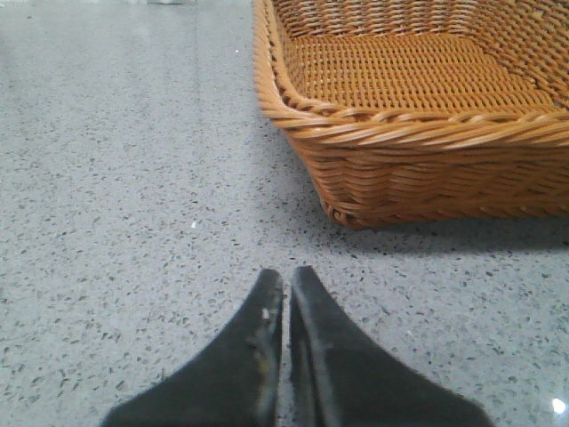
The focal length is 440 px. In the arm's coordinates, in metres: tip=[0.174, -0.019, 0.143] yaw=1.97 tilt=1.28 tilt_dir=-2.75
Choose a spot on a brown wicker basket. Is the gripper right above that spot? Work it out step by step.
Brown wicker basket: pixel (418, 134)
Going straight down, the gripper lands at: (276, 398)
Error right in the picture: about 0.043 m
Error up in the picture: about 0.057 m
Picture right, in the arm's axes = (cos(yaw), sin(yaw)) = (cos(1.97), sin(1.97)) = (-0.389, 0.921)
Picture up, in the arm's axes = (-sin(yaw), cos(yaw)) = (-0.921, -0.389)
Move = error right * picture right + error up * picture up = 0.043 * (-0.389, 0.921) + 0.057 * (-0.921, -0.389) = (-0.069, 0.017) m
Target = tip + move = (0.174, -0.019) + (-0.069, 0.017) = (0.105, -0.002) m
Length of the move = sqrt((-0.069)^2 + 0.017^2) = 0.071 m
Lined up (within 0.02 m)? 0.071 >= 0.02, so no
